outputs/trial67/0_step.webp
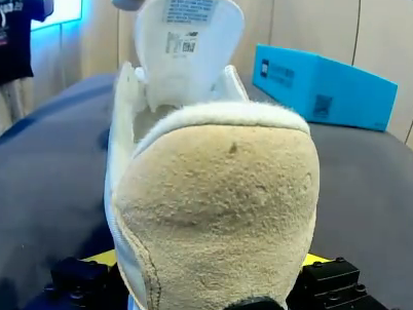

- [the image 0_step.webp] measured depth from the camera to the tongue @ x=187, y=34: 13.0 cm
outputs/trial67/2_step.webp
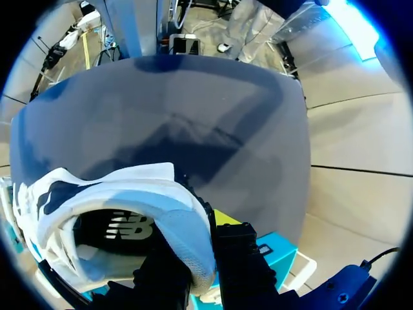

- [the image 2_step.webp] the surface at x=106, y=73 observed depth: 27.5 cm
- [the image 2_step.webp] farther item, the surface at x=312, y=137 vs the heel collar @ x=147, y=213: The surface at x=312, y=137
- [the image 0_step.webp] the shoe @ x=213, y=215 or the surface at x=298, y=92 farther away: The surface at x=298, y=92
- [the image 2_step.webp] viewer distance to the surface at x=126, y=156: 30.8 cm
